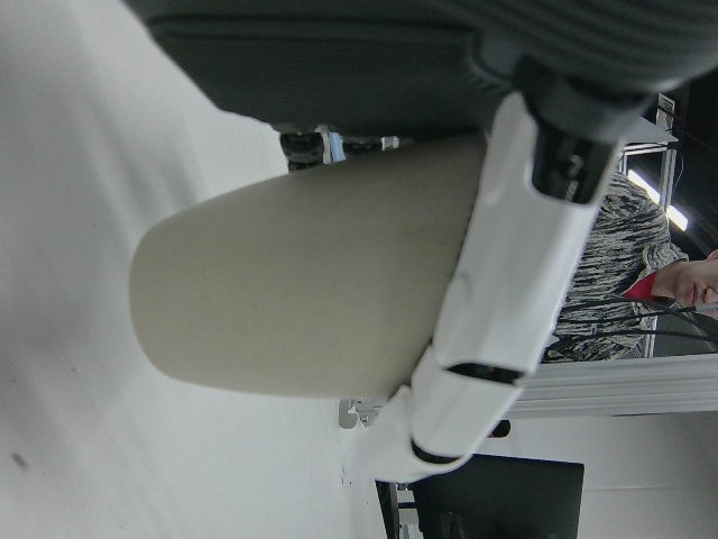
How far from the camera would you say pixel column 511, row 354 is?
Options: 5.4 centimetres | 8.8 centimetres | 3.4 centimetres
8.8 centimetres
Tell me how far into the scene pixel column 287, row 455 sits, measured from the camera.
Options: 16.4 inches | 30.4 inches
16.4 inches
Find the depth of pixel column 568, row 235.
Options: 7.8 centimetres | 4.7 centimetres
7.8 centimetres
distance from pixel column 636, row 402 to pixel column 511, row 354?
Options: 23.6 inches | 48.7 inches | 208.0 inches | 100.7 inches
23.6 inches
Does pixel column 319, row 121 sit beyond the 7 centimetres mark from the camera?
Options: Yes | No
Yes
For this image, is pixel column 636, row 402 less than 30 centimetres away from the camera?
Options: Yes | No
No
